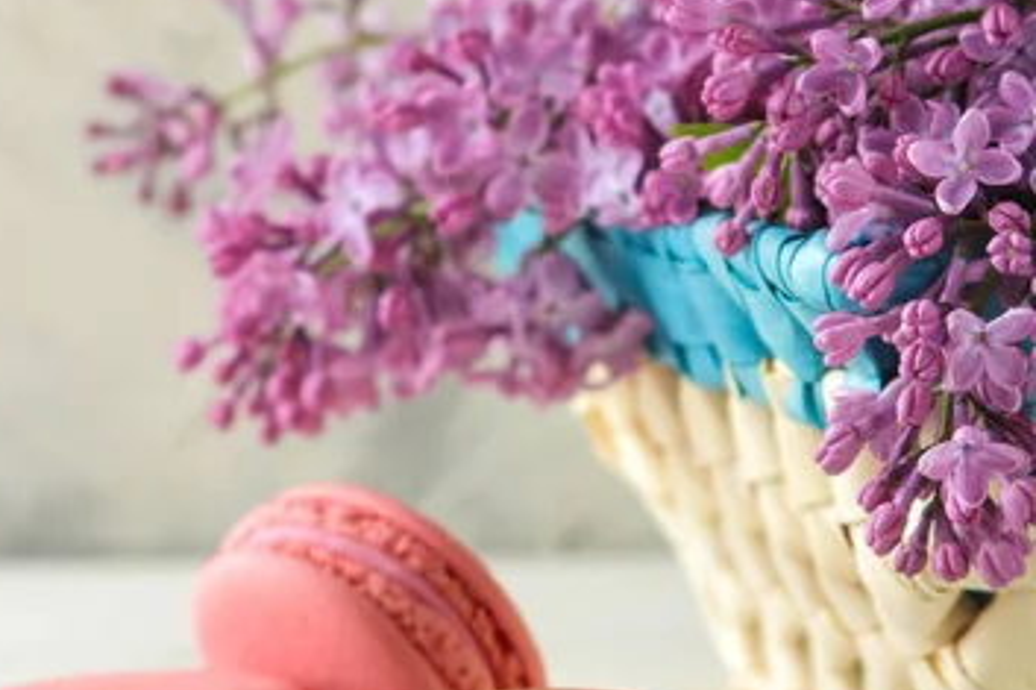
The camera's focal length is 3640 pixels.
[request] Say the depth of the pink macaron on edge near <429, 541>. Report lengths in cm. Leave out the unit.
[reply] 46.9
